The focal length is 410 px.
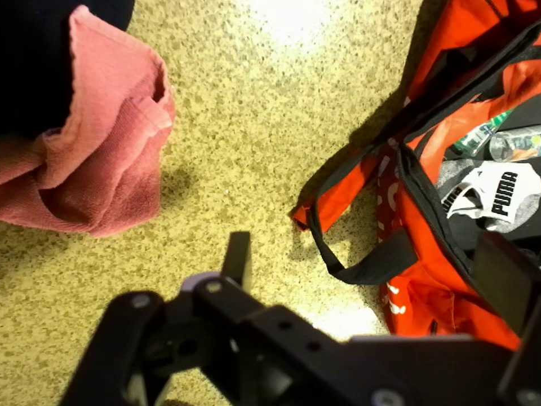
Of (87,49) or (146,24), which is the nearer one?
(87,49)

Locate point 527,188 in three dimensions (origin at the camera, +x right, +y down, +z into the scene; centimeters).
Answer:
(31.0, -1.7, 48.5)

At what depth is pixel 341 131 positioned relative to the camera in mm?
428

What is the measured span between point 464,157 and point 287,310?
439mm

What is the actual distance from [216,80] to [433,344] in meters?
0.33

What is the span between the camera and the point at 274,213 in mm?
443

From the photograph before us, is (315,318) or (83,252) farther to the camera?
(315,318)

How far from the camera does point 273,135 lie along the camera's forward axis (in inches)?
16.25

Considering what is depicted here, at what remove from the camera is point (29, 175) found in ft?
1.06

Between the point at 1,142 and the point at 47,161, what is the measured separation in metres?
0.05

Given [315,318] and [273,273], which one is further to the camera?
[315,318]

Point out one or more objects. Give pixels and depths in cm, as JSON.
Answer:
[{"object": "speckled counter", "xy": [262, 141], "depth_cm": 41.2}]

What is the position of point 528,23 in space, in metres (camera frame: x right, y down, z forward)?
(0.228, -0.158, 0.357)

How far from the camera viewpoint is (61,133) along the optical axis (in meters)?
0.27

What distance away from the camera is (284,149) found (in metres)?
0.42

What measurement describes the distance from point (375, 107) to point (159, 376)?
0.37 meters

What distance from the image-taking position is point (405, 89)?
0.43 meters

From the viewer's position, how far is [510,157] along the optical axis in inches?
17.37
